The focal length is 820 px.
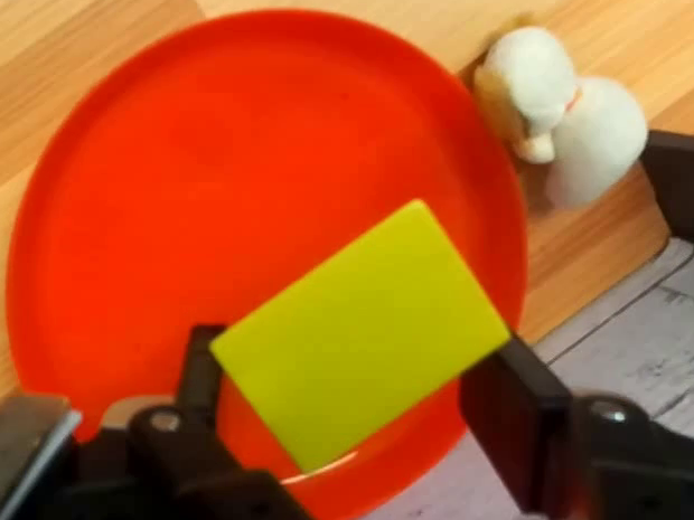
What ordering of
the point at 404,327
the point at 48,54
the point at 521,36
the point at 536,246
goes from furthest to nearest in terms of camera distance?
the point at 536,246 > the point at 521,36 > the point at 48,54 > the point at 404,327

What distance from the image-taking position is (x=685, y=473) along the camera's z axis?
0.405 feet

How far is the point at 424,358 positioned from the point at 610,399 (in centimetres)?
3.1

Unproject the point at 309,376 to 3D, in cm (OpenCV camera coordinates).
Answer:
(-0.7, 2.1, 14.7)

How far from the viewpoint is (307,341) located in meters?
0.147

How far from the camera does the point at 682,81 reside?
0.337m

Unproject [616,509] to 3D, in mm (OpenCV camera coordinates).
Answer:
(31, 30, 103)

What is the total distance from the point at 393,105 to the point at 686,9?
0.402ft

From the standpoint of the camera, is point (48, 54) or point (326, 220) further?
point (326, 220)

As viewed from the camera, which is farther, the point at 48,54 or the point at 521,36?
the point at 521,36

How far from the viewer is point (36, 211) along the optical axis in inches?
10.06

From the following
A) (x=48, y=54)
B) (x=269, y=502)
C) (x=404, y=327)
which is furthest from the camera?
(x=48, y=54)

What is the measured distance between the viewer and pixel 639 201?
1.095 feet

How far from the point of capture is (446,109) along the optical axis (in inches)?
11.51

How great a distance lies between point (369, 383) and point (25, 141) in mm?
168

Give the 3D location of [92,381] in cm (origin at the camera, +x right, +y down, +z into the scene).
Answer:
(-8.8, 4.3, 27.6)

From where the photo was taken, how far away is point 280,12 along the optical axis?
0.882ft

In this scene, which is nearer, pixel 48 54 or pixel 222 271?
pixel 48 54

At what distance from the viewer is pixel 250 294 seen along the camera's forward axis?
29.3cm

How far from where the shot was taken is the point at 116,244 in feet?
0.895

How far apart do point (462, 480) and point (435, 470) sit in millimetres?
19

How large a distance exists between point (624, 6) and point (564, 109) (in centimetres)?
6.7

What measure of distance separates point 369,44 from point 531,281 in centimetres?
11.0
